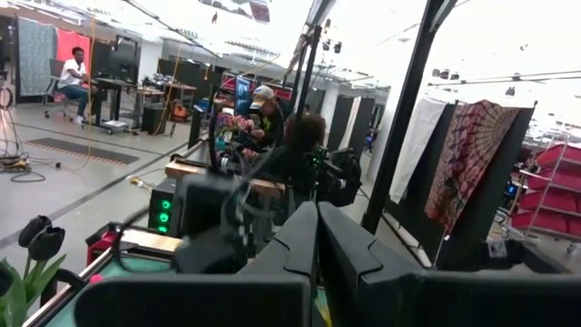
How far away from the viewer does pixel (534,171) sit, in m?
Roughly 4.552 meters.
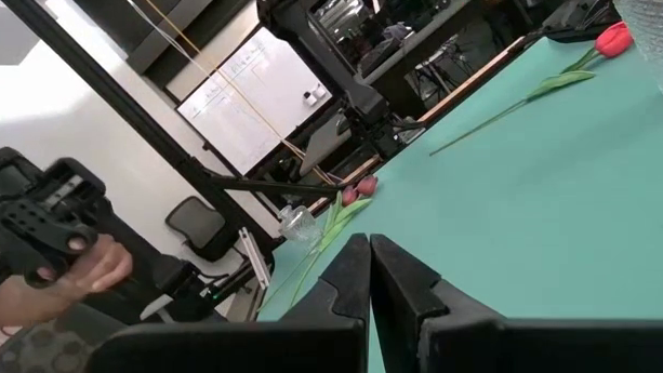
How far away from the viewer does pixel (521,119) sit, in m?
Roughly 0.505 meters.
